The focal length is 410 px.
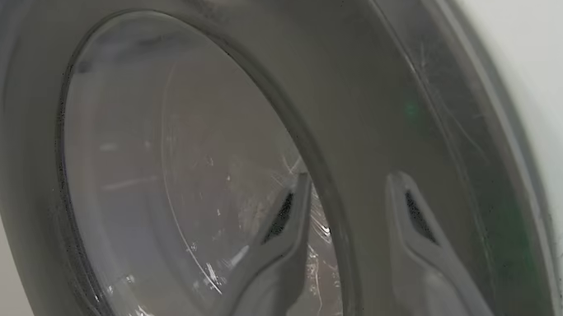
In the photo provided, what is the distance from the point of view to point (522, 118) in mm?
119

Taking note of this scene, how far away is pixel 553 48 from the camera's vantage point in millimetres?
112

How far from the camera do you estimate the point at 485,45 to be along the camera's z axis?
0.121 meters

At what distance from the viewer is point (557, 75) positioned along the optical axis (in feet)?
0.371

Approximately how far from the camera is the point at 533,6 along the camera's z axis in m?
0.112

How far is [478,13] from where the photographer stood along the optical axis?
0.401ft

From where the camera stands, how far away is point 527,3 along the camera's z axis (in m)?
0.113
